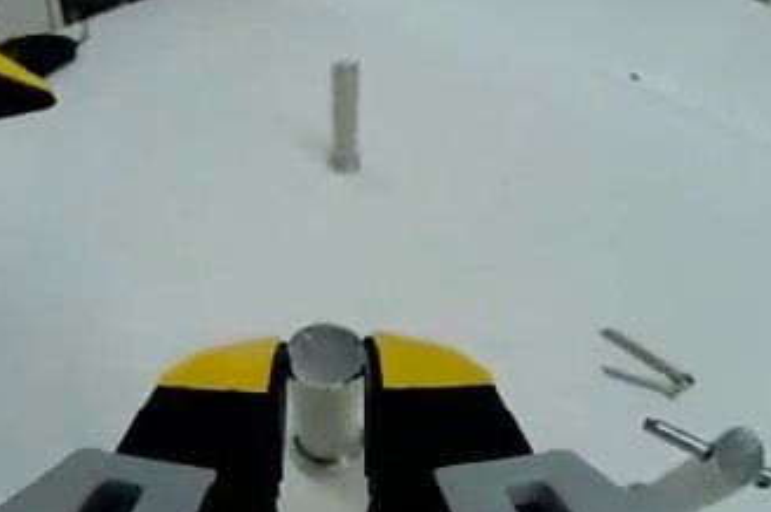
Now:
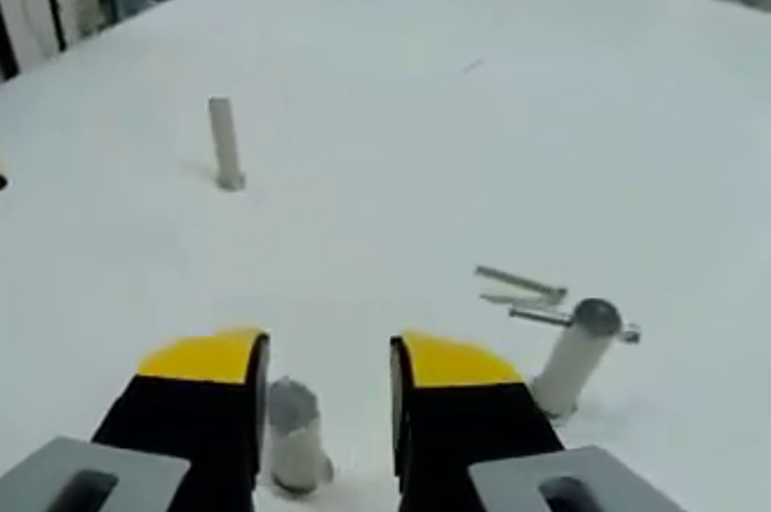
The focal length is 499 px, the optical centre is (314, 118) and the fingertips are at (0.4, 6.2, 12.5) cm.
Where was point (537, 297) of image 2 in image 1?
[663, 382]
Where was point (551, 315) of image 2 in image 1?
[685, 438]
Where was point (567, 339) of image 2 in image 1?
[696, 468]
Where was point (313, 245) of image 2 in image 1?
[424, 259]
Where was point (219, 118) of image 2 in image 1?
[343, 87]
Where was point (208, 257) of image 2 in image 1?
[297, 247]
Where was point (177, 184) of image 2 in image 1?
[285, 152]
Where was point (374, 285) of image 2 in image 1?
[481, 313]
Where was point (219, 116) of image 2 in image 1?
[343, 84]
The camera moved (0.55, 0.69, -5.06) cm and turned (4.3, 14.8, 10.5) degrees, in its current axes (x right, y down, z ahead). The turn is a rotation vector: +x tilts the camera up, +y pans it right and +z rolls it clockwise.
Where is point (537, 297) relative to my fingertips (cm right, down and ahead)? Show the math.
In image 1: (663, 382)
Lens distortion: too large to triangulate
Estimated depth ≈ 23.0 cm
Right of the camera ≈ 11.6 cm
Down from the camera ≈ 9.3 cm
From the fingertips = (right, down, depth) − fingertips = (11.6, 9.3, 23.0) − (0.4, 6.2, 12.5) = (11.2, 3.1, 10.5) cm
Would the fingertips close on that exact spot? no
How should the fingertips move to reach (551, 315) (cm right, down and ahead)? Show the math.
In image 1: (685, 438)
Lens distortion: too large to triangulate
Estimated depth ≈ 15.3 cm
Right of the camera ≈ 8.4 cm
Down from the camera ≈ 7.0 cm
From the fingertips = (right, down, depth) − fingertips = (8.4, 7.0, 15.3) − (0.4, 6.2, 12.5) = (8.0, 0.8, 2.8) cm
Would the fingertips close on that exact spot? no
